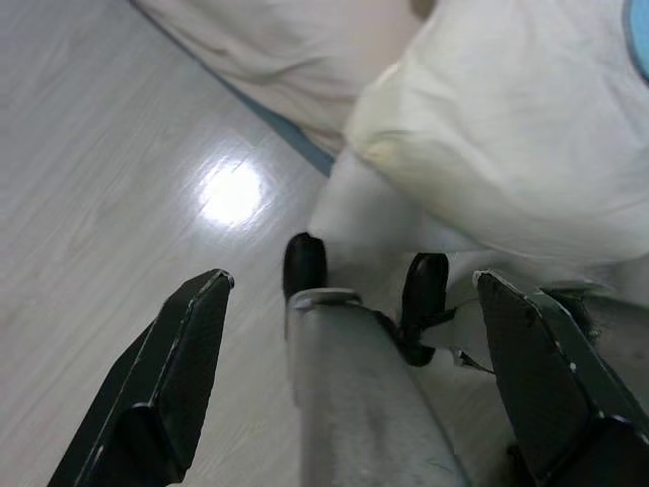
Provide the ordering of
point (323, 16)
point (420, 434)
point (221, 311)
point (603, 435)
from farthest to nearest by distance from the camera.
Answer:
point (323, 16) → point (420, 434) → point (221, 311) → point (603, 435)

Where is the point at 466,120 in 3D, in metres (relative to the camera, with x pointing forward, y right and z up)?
(0.241, 0.080, 0.070)

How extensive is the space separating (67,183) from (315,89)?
1.515 ft

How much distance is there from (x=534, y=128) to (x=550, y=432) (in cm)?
20.7

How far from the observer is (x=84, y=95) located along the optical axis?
0.618 meters

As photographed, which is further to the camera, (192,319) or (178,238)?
(178,238)

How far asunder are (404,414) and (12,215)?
672 mm

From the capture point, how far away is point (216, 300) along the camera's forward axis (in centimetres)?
9.6

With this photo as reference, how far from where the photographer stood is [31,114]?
0.609 metres

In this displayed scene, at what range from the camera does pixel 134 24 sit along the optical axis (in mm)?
627

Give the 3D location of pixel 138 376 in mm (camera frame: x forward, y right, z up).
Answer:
(72, -34, -24)

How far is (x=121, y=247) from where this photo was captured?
24.79 inches

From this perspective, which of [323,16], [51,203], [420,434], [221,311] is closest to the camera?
[221,311]

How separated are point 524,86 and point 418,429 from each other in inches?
7.43

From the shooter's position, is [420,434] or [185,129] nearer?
[420,434]

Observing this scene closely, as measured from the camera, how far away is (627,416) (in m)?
0.064

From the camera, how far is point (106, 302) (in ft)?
2.065

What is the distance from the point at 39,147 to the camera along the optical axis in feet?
2.006

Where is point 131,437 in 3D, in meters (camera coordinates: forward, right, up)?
(0.065, -0.031, -0.031)

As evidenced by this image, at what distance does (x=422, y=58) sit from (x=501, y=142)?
6.8cm

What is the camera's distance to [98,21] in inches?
24.17

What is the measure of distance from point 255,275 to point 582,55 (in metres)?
0.533

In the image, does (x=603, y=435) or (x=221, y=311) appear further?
(x=221, y=311)
